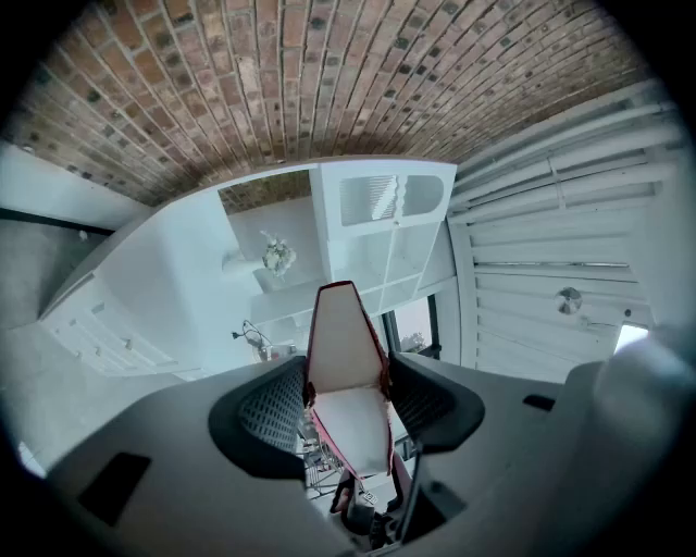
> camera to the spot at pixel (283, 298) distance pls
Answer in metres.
1.004
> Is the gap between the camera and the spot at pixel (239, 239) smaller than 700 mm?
No
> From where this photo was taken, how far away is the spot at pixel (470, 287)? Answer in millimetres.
1755
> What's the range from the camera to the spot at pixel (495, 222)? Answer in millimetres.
1320
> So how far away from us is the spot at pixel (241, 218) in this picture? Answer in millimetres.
1183
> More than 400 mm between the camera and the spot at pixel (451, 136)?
Yes
